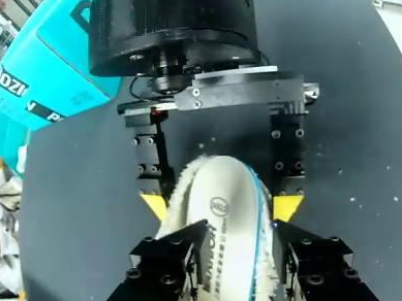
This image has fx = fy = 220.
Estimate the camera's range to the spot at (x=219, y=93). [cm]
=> 11.8cm.
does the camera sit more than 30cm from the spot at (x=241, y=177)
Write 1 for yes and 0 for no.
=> 0
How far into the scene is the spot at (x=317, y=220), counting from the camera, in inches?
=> 6.0in.
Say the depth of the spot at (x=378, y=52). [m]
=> 0.173m.
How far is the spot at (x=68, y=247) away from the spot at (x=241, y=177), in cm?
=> 26.3cm.
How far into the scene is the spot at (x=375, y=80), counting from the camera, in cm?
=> 16.6cm.
